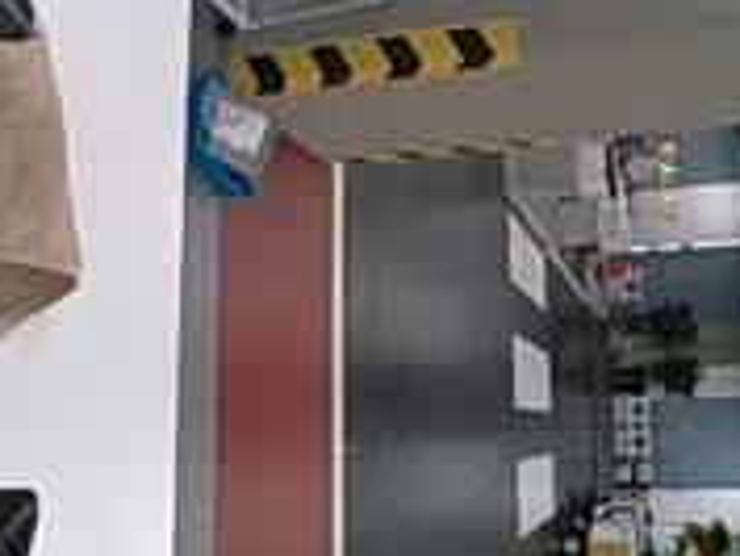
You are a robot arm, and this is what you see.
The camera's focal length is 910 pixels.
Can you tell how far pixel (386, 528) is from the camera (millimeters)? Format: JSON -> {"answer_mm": 3642}
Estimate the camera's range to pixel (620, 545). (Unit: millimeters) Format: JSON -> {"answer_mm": 8337}
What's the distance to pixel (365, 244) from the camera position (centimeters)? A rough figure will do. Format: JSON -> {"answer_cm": 360}
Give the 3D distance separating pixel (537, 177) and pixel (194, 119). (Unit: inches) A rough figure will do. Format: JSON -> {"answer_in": 210}
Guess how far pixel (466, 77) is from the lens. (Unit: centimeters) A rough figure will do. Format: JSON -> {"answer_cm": 241}
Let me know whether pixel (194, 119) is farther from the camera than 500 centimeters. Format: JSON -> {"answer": false}
